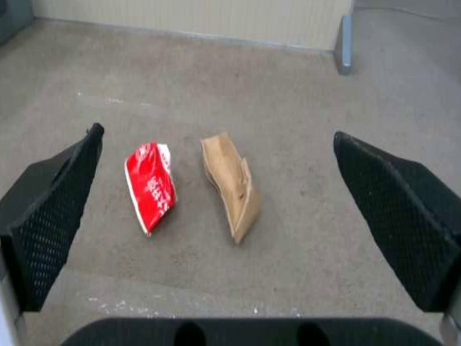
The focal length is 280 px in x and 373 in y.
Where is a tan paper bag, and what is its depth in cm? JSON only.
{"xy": [231, 191], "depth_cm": 53.2}
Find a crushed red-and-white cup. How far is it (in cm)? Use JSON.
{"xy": [150, 186], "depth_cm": 53.0}
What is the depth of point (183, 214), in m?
0.536
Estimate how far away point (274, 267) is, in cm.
47.1
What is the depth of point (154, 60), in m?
0.949
